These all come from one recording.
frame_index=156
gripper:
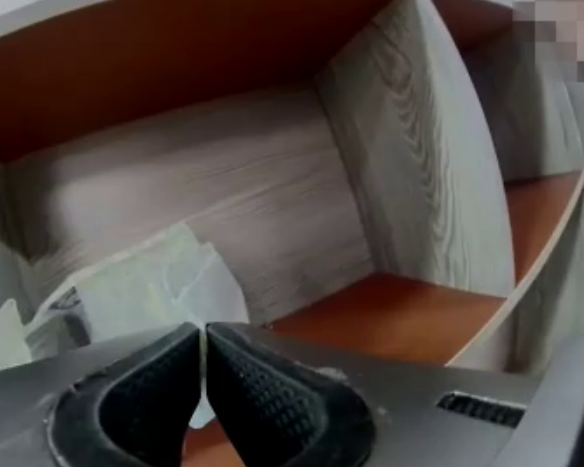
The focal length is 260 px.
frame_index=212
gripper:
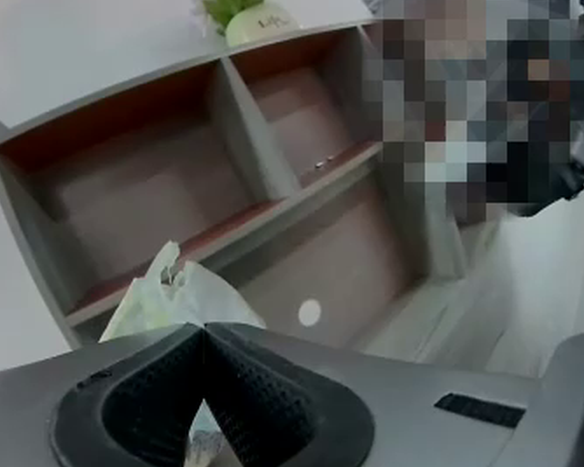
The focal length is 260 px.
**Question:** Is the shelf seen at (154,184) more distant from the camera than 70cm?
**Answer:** no

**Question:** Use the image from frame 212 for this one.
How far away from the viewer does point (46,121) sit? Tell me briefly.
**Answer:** Looks like 17.5cm.

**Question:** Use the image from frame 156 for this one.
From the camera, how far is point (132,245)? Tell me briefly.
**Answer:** I'd say 18.0cm.

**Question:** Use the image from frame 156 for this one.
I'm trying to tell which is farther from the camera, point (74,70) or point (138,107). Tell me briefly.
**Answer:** Point (138,107), it's more distant.

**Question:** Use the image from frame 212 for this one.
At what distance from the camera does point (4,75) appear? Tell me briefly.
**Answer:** Roughly 20.7cm.

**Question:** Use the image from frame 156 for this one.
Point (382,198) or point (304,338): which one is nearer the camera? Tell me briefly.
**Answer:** Looks like point (304,338).

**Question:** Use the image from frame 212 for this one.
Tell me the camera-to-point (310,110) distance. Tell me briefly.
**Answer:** It's roughly 52.0cm from the lens.

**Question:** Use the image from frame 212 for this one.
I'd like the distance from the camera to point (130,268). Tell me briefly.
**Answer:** Approximately 33.8cm.

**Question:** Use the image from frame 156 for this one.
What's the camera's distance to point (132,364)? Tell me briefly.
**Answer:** It's about 6.5cm away.

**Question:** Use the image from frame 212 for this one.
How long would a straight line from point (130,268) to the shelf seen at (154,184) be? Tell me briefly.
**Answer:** About 13.6cm, straight-line.

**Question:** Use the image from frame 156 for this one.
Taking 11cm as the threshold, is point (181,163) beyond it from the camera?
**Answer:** yes

